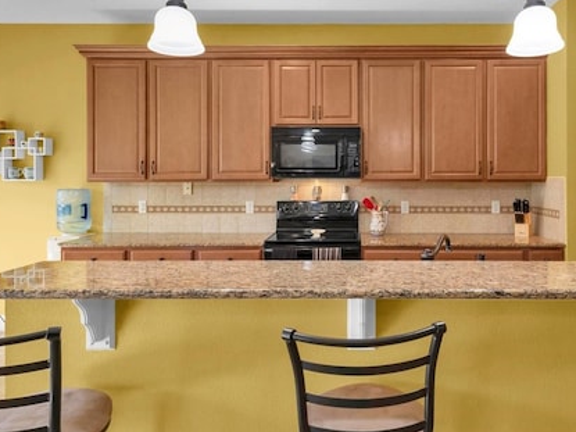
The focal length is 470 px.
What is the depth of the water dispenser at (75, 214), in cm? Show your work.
Edges: (74, 188), (74, 235)
Real size ≈ 39.1 cm
Apparent size = 235 − 188 = 47 px
Depth = focal length × real size / apparent size = 470 × 39.1 / 47 = 391.0 cm
